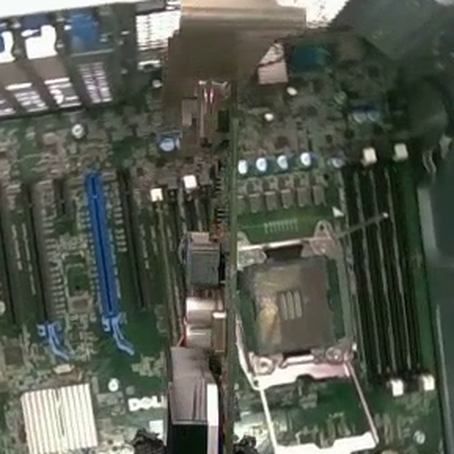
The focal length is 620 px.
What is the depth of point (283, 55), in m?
0.372
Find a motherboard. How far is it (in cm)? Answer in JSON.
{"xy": [62, 217], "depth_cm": 39.5}
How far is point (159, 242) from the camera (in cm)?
39.7
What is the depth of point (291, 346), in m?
0.401
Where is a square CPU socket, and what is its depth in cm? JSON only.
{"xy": [288, 291], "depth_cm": 40.0}
